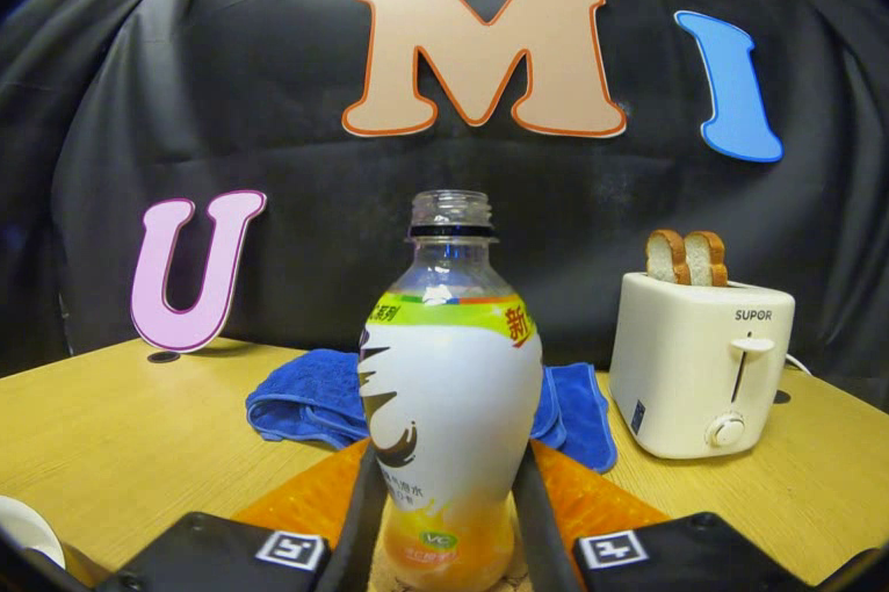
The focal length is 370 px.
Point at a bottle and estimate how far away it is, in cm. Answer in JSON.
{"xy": [449, 341], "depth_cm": 9.6}
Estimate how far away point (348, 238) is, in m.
0.493
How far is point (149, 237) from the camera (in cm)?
51.8
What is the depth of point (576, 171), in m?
0.432
